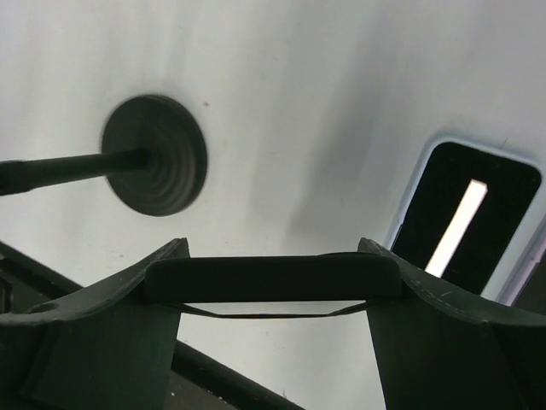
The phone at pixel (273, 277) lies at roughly 8.7 centimetres from the camera.
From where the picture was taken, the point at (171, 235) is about 33.3 centimetres away.
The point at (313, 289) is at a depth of 8.7 centimetres.
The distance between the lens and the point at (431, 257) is 24.5 centimetres.
